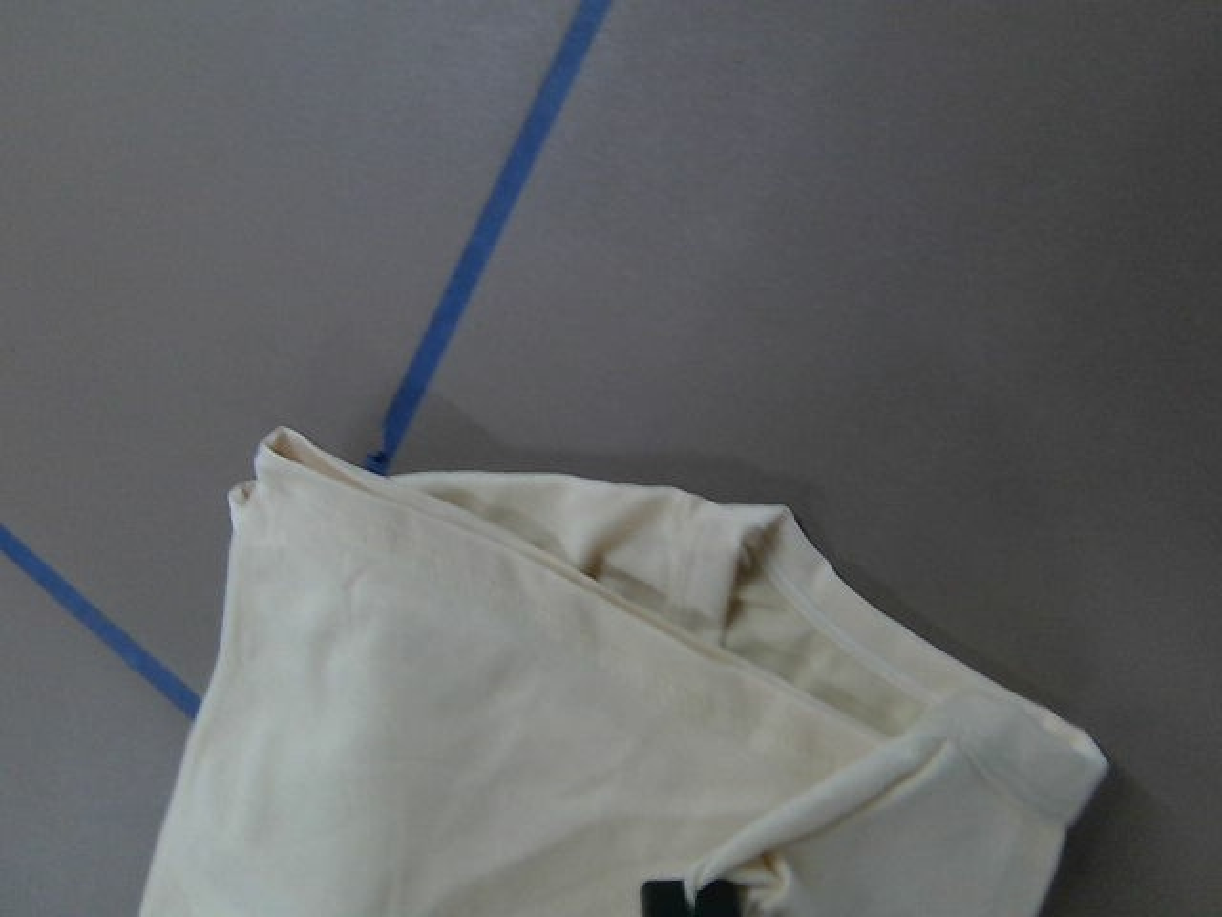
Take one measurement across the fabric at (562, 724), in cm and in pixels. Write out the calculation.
Physical size ≈ 28.4 cm
Opposite edges: (214, 672), (1083, 803)
Size in the image = √((1083 - 214)² + (803 - 672)²) = 879 px
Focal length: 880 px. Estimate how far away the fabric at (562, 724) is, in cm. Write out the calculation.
Depth = focal length × physical size / size in the image = 880 × 28.4 / 879 = 28.4 cm
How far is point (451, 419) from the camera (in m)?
0.30
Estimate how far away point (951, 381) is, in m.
0.24
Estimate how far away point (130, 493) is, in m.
0.35
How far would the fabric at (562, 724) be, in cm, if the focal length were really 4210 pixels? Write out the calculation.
Depth = focal length × physical size / size in the image = 4210 × 28.4 / 879 = 136.0 cm
